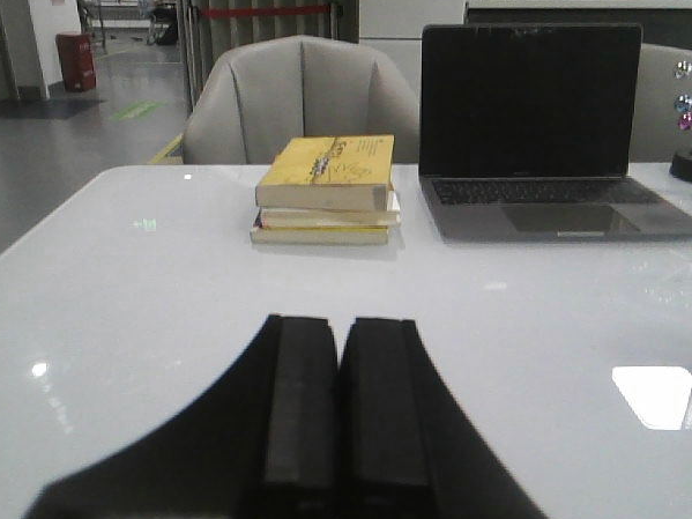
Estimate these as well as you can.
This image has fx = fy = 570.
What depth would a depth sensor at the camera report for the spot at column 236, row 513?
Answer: 6.4 centimetres.
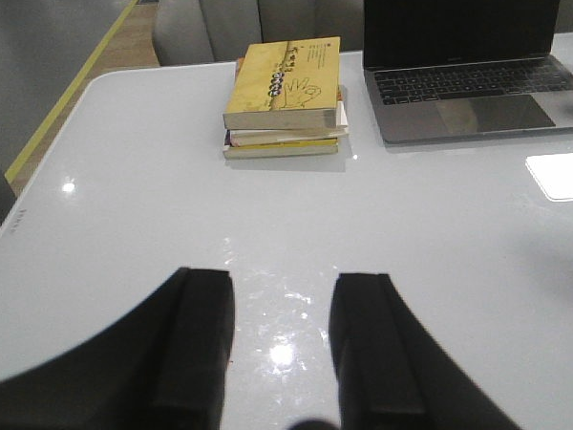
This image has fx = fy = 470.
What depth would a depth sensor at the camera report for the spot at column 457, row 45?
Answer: 74.4 centimetres.
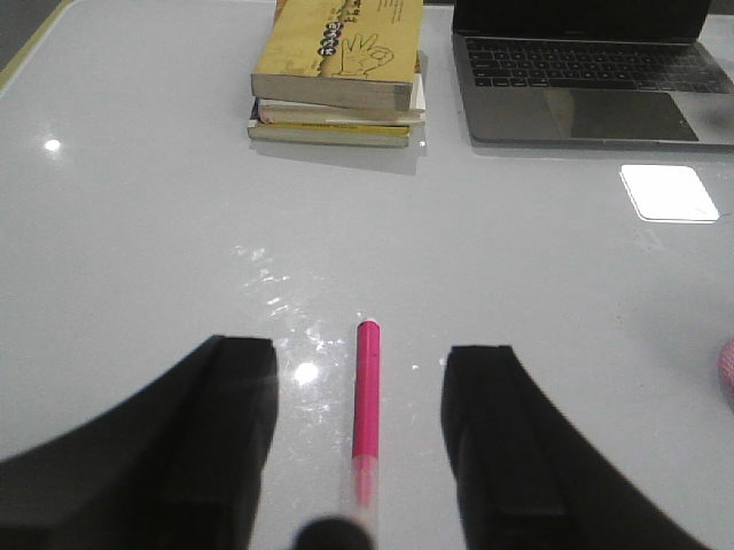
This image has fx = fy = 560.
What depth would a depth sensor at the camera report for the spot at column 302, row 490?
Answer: 32.2 centimetres.
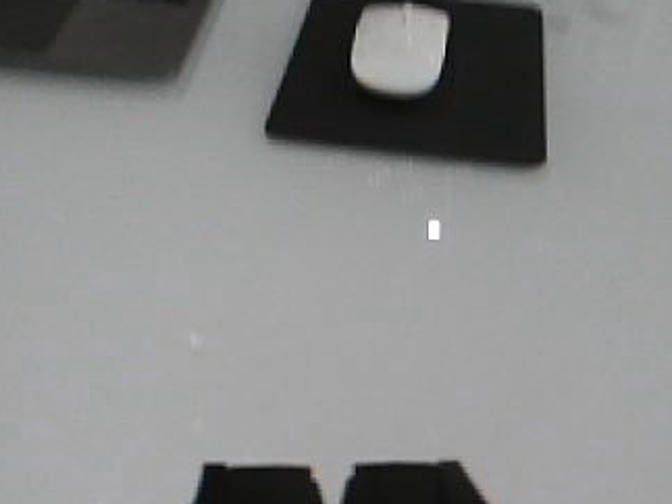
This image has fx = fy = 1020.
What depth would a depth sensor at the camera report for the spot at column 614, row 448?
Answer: 42.5 centimetres.
